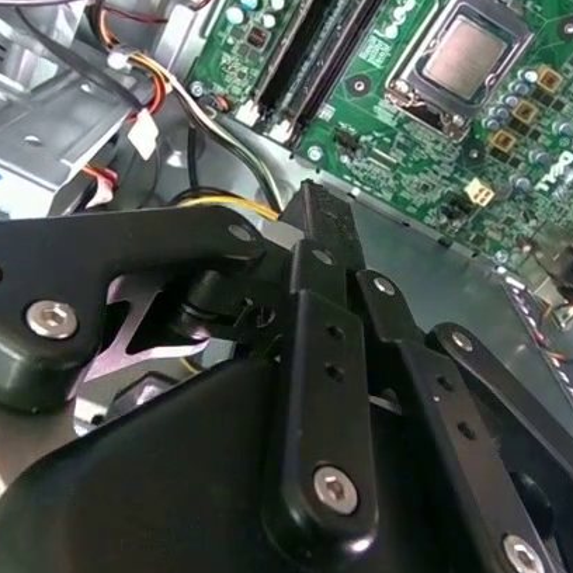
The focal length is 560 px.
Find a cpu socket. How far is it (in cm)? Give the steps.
Position in the image: (464, 48)
Edge pixels: (420, 28), (496, 83)
Apparent size = √((496 - 420)² + (83 - 28)²) = 94 px
Real size ≈ 4.8 cm
Depth = focal length · real size / apparent size = 560 · 4.8 / 94 = 28.6 cm
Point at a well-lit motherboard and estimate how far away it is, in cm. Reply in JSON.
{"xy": [495, 75], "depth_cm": 28.0}
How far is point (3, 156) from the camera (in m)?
0.171
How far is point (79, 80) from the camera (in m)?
0.233
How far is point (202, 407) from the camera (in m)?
0.078
